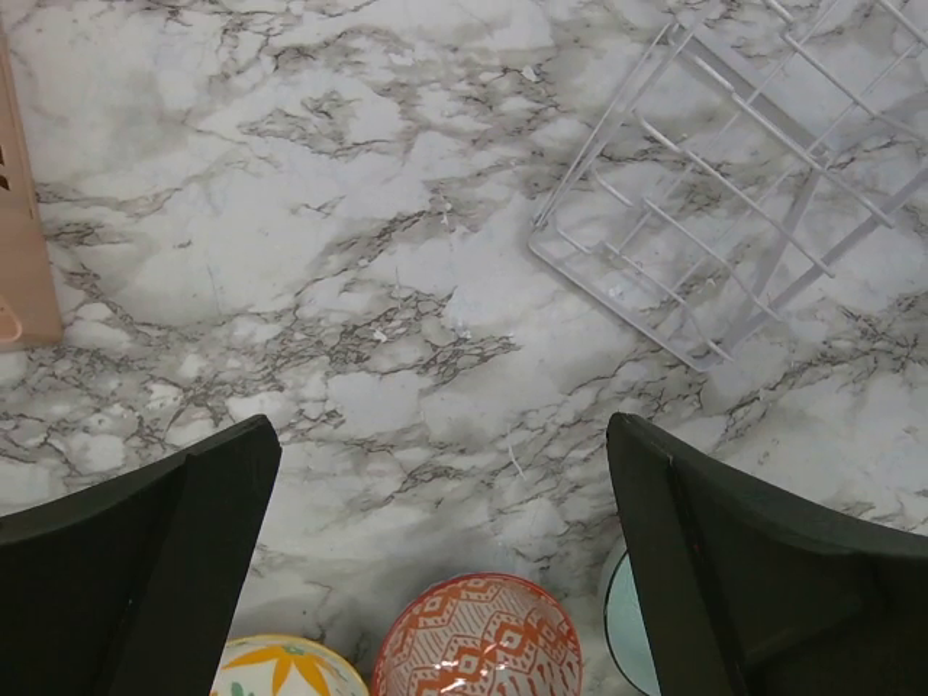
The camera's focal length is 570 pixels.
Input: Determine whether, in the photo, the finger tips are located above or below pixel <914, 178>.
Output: Below.
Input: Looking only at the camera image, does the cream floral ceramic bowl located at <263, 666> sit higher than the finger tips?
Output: No.
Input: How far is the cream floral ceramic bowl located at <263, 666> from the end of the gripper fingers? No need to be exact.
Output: 0.27 m.
